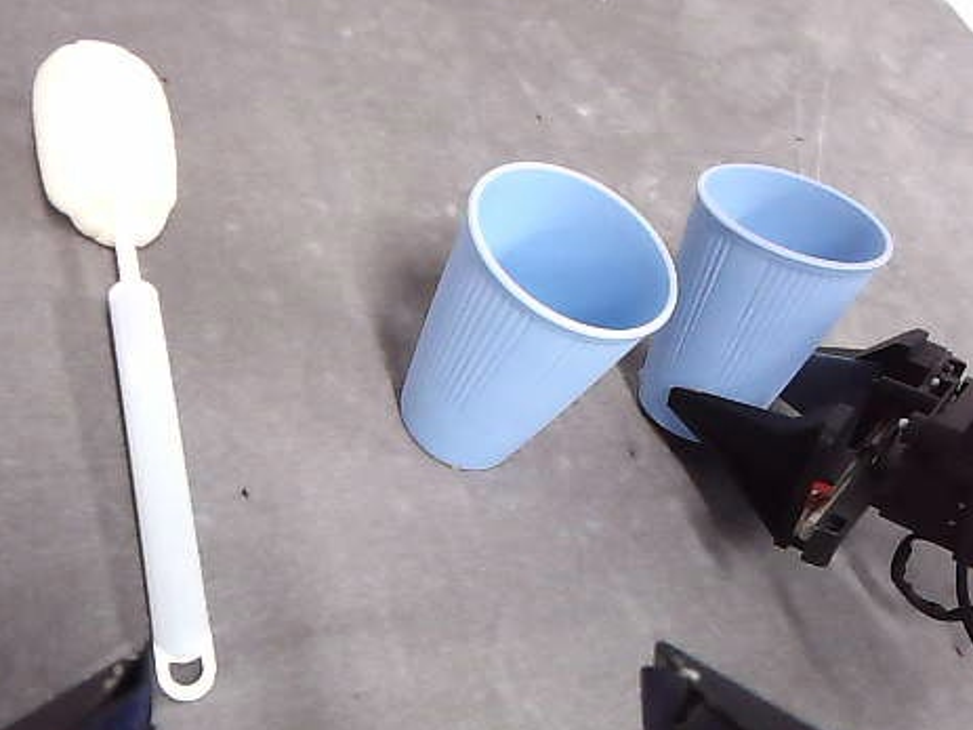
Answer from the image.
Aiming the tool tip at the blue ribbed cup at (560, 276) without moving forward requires 7 centimetres right and 2 centimetres up.
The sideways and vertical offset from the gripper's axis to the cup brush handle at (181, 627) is 7 centimetres left and 8 centimetres down.
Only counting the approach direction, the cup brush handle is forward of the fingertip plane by 16 centimetres.
